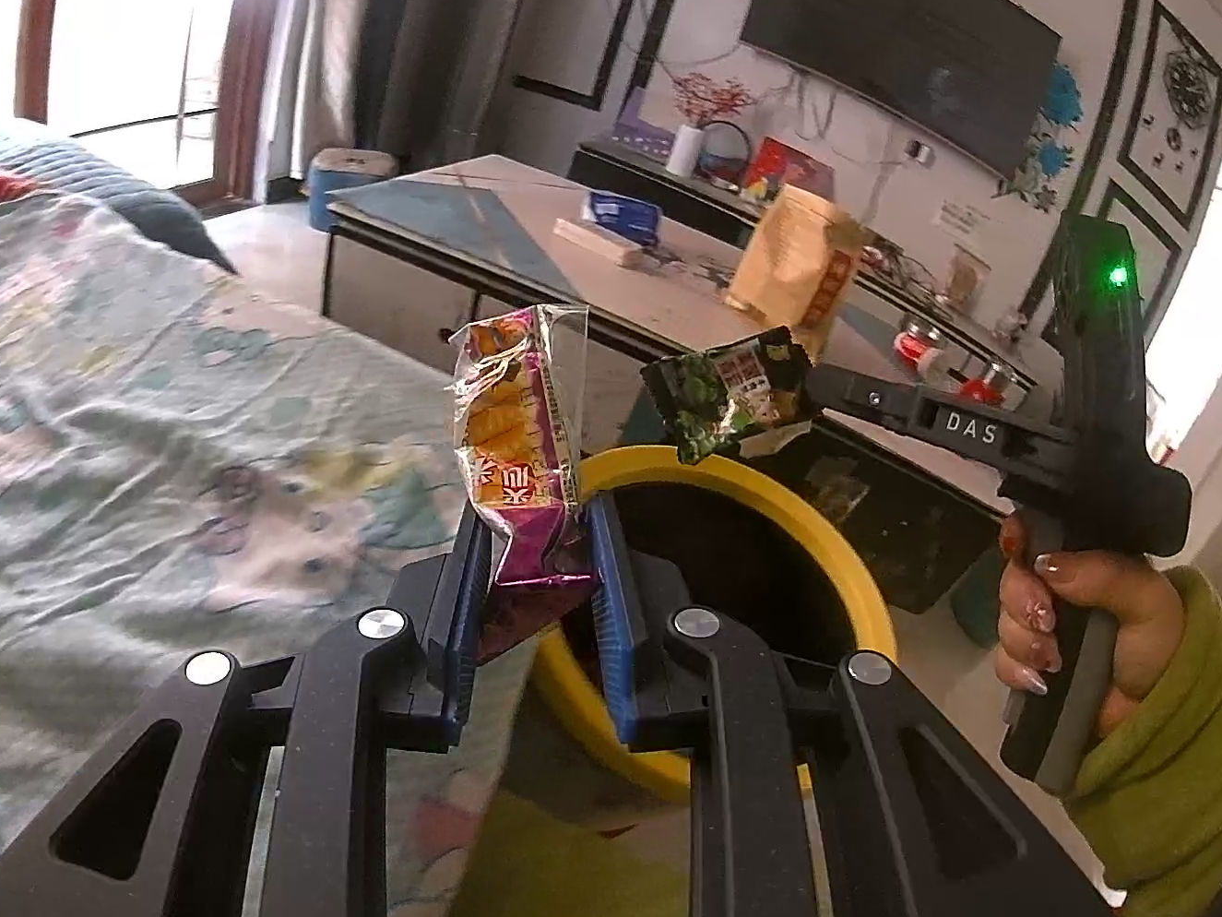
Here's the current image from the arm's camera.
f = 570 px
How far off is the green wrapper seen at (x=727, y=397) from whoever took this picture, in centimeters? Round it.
The green wrapper seen at (x=727, y=397) sits about 25 cm away.
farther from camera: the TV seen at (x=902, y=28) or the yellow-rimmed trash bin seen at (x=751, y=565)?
The TV is the farther one.
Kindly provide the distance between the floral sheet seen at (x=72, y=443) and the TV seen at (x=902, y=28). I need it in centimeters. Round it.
Roughly 249 cm in a straight line.
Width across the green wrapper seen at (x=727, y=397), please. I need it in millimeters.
Around 48 mm across.
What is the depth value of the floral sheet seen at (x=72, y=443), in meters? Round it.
Somewhere near 0.20 m.
